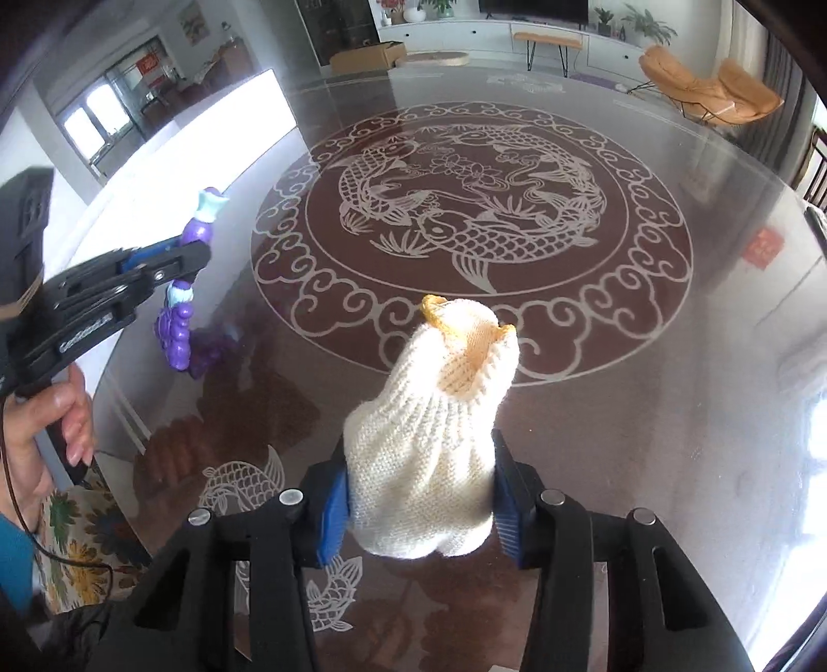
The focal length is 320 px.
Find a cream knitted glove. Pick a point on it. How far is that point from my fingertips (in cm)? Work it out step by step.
Where the fingertips would meet: pixel (421, 443), depth ≈ 12.9 cm
Cream knitted glove: pixel (417, 446), depth ≈ 9.7 cm
Ahead = object depth − fingertip depth = 9.7 − 12.9 = -3.2 cm
Right of the fingertips ≈ -0.1 cm
Down from the fingertips ≈ -0.8 cm
Distance = √(ahead² + right² + down²) = √((-3.2)² + (-0.1)² + (-0.8)²) = 3.3 cm
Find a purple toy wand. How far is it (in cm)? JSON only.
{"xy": [176, 314], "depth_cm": 16.8}
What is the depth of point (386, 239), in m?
0.196
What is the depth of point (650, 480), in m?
0.112
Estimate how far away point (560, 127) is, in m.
0.237
